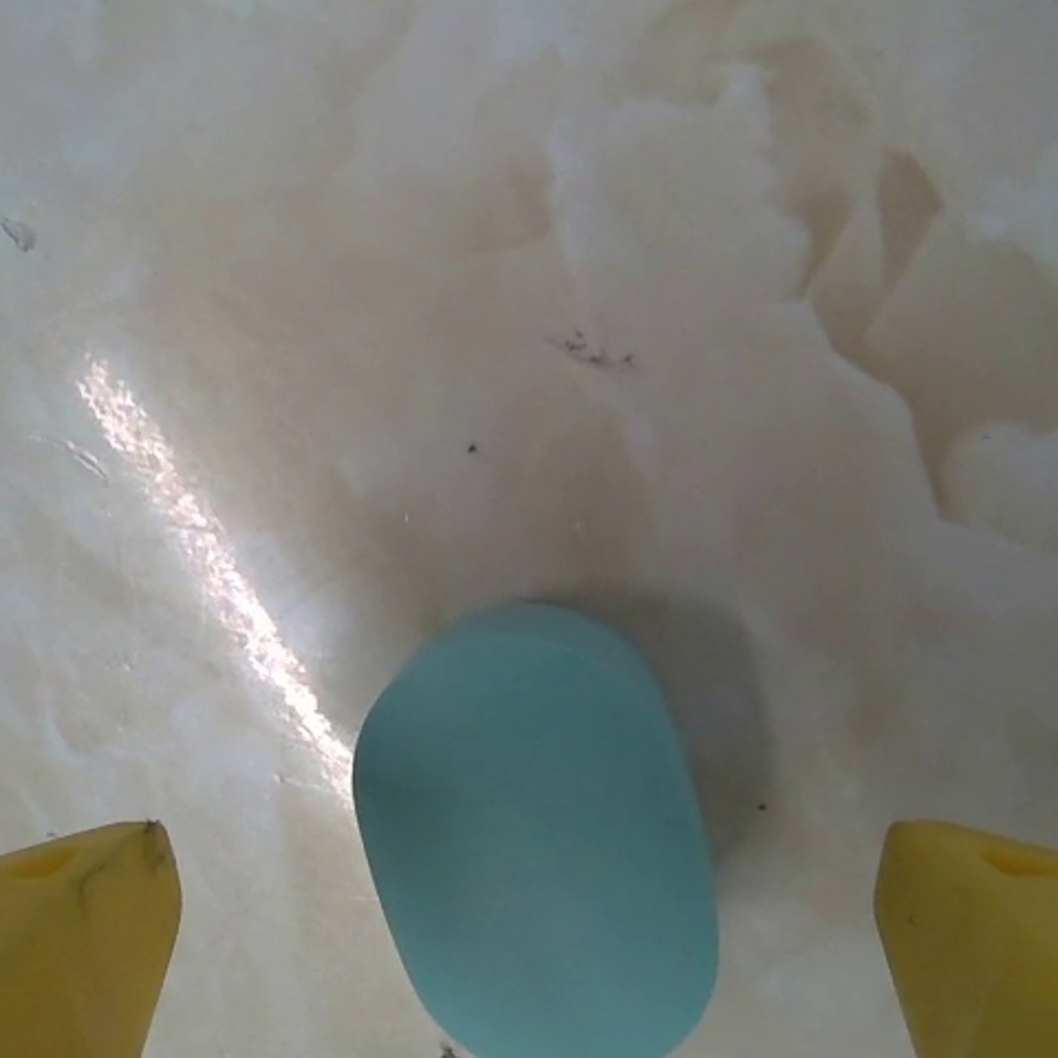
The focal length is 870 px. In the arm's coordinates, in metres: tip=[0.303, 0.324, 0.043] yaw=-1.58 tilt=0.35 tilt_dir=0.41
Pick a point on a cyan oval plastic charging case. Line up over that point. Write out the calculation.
Cyan oval plastic charging case: pixel (530, 821)
Going straight down, the gripper lands at: (536, 838)
Gap right in the image: about 0.000 m
Gap up in the image: about 0.002 m
Image right, in the arm's axes = (cos(yaw), sin(yaw)) = (cos(-1.58), sin(-1.58)) = (-0.009, -1.000)
Image up, in the arm's axes = (-sin(yaw), cos(yaw)) = (1.000, -0.009)
Move = gap right * image right + gap up * image up = 0.000 * (-0.009, -1.000) + 0.002 * (1.000, -0.009) = (0.002, 0.000) m
New position = tip + move = (0.303, 0.324) + (0.002, 0.000) = (0.305, 0.324) m
Length of the move = sqrt(0.002^2 + 0.000^2) = 0.002 m
Lined up before moving (within 0.02 m)? 0.002 < 0.02, so yes
